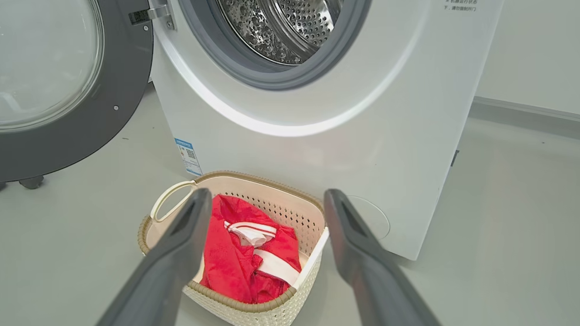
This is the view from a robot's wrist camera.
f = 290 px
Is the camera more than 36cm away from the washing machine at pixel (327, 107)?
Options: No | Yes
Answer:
Yes
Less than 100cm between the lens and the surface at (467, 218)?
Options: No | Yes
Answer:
Yes
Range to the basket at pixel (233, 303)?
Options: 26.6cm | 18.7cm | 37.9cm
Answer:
37.9cm
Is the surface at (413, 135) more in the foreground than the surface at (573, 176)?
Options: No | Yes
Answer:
Yes
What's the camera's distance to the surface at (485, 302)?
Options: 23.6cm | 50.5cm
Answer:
50.5cm
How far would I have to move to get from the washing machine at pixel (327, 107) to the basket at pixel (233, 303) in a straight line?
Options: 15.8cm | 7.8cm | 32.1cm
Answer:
32.1cm
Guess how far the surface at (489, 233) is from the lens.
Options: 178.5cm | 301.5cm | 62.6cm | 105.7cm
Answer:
62.6cm
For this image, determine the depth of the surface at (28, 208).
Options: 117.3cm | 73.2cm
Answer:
73.2cm
